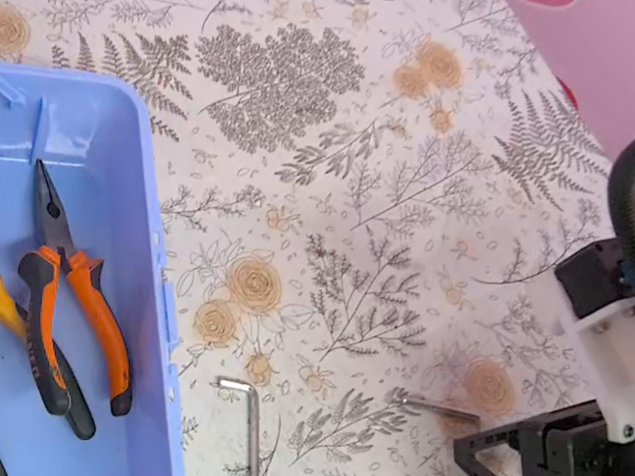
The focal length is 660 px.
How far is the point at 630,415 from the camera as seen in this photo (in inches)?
14.65

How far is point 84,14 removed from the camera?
1.554 ft

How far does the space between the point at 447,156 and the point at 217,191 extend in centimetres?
20.9

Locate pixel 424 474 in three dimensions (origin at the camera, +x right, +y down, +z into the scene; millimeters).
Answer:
(66, 145, 446)

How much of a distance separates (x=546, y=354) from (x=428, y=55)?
25.2 cm

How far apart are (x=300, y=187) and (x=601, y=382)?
221 millimetres

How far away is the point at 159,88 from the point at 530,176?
320 millimetres

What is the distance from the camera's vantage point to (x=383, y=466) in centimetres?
43.3

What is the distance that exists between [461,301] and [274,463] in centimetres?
19.8

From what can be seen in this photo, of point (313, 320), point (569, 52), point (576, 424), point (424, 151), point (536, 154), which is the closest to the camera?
point (576, 424)

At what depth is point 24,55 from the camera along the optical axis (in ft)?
1.421

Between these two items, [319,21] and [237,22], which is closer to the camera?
[237,22]

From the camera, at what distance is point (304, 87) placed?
0.547 m

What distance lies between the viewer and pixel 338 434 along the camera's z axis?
1.402ft

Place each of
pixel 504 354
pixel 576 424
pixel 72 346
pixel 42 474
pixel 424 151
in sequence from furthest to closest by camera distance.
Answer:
pixel 424 151 > pixel 504 354 > pixel 576 424 > pixel 72 346 > pixel 42 474

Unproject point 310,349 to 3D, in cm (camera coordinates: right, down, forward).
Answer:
(-0.7, 7.0, 44.4)

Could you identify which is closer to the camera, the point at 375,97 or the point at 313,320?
the point at 313,320

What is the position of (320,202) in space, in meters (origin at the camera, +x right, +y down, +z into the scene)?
(-0.003, -0.021, 0.503)

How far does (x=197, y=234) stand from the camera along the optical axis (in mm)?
439

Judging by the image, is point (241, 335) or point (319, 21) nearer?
point (241, 335)

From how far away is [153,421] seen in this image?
314 mm

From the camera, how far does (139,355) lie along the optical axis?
0.337 metres

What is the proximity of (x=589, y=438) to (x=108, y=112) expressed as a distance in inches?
11.83
